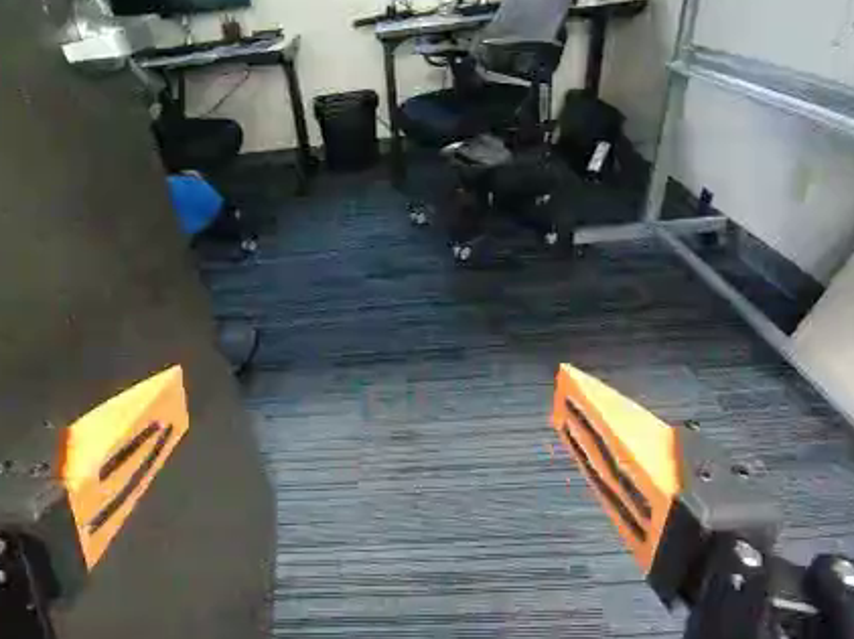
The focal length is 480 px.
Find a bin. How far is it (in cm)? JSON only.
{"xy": [347, 126], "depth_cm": 276.6}
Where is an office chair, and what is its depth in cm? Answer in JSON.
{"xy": [514, 19], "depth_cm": 174.6}
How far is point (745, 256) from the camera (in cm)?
166.8
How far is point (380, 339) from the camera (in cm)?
155.1
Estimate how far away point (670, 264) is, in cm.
170.3
